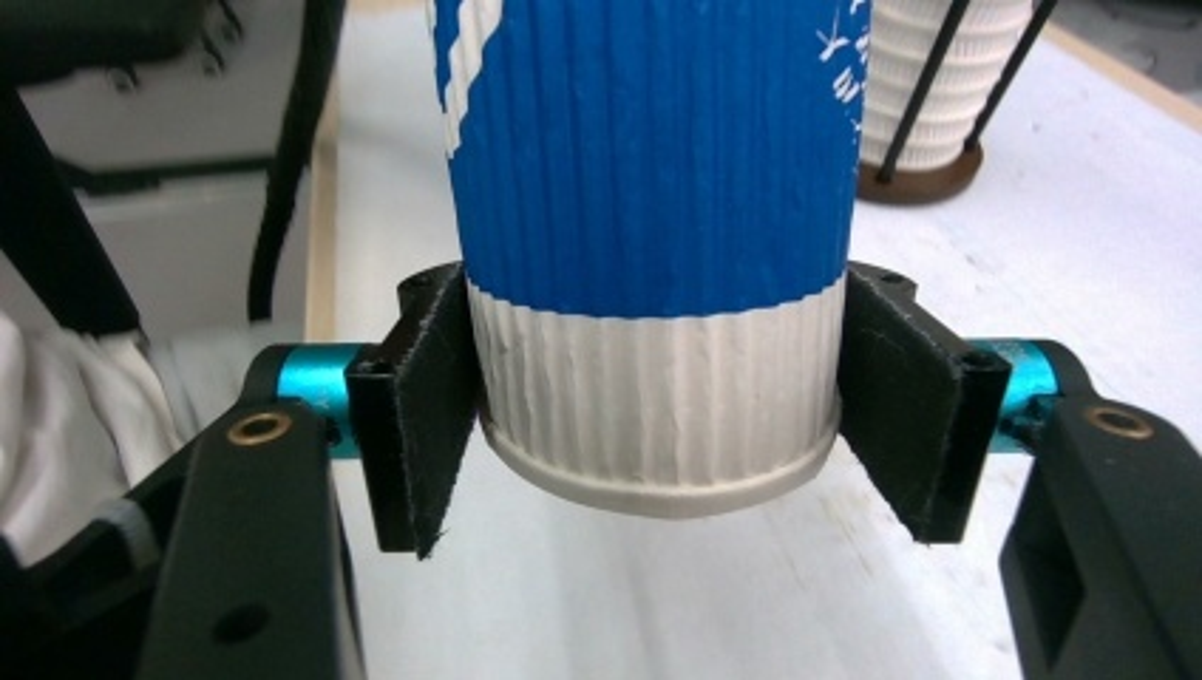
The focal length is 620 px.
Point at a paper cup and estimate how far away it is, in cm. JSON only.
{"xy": [653, 256], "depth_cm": 7.6}
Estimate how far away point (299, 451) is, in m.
0.064
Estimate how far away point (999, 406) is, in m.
0.076
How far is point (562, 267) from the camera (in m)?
0.078
